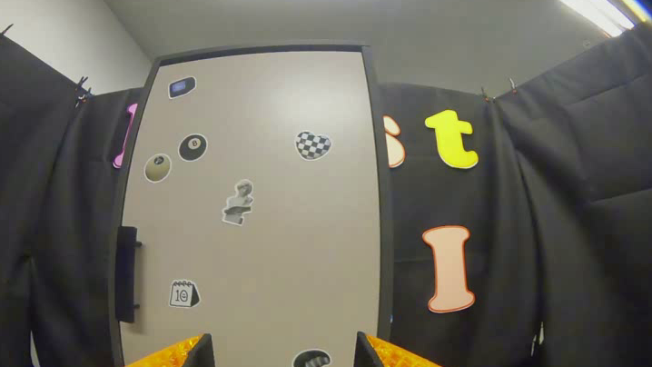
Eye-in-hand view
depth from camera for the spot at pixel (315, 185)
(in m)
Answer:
0.356 meters.
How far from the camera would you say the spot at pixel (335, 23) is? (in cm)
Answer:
204.0 centimeters.
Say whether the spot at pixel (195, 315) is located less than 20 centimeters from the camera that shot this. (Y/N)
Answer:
N.
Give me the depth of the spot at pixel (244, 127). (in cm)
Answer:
38.6 centimeters.
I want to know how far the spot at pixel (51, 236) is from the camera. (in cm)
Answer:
69.4 centimeters.
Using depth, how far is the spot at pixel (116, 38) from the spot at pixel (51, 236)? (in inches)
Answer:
83.2 inches.
